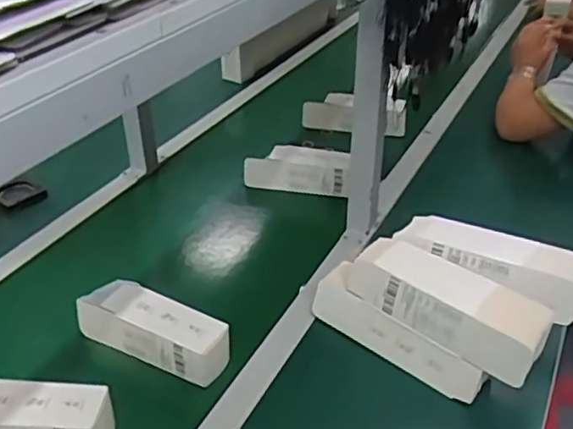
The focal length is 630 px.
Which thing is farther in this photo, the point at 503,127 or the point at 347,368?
the point at 503,127

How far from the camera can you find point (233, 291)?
124.8cm

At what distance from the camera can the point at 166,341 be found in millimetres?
762

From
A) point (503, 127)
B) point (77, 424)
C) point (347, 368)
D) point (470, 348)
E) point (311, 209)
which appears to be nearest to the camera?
point (77, 424)

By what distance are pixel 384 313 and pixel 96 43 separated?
0.501 metres

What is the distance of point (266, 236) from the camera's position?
3.856 ft

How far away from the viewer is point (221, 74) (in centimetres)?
162.0

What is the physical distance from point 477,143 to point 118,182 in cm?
72.9

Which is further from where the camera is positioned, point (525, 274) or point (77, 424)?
point (525, 274)

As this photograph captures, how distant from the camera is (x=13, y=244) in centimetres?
110.2

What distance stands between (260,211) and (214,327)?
409 mm

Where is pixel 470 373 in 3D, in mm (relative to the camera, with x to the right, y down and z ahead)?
(210, 182, 729)

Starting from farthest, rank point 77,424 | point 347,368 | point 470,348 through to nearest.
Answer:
point 347,368
point 470,348
point 77,424

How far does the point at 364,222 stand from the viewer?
3.820 ft

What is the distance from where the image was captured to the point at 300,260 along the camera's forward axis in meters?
1.190

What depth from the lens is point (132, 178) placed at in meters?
1.193

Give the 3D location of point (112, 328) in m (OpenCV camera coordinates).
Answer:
(-0.224, 0.147, 0.802)

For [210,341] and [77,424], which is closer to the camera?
[77,424]

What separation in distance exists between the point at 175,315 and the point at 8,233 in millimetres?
475

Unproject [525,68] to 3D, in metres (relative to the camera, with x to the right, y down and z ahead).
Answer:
(0.550, -0.336, 1.456)

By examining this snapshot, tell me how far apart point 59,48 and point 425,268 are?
1.682 ft

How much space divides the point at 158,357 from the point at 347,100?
76.8 cm

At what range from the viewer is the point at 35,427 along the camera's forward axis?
25.79 inches
